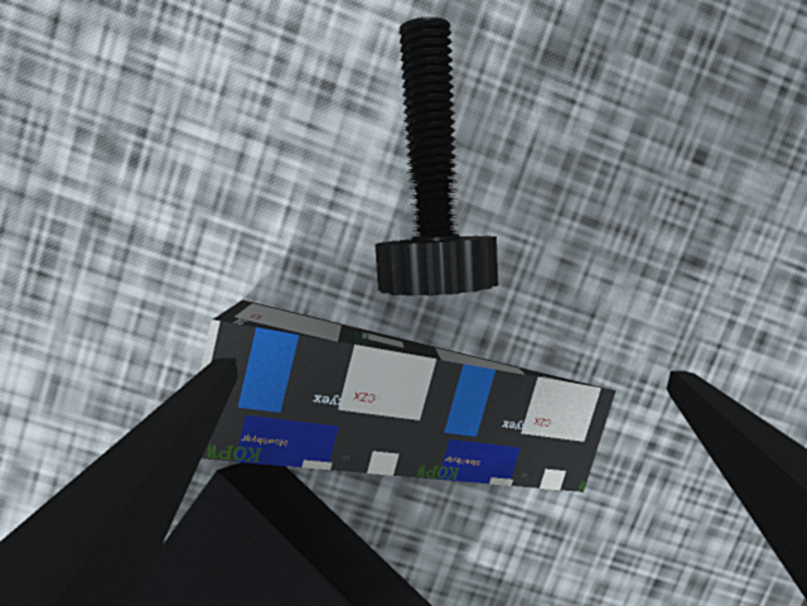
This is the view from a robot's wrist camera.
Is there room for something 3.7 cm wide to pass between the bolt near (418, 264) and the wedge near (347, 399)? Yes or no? no
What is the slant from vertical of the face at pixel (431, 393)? 74 degrees
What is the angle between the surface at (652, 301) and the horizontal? 0 degrees
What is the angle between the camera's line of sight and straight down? 9 degrees
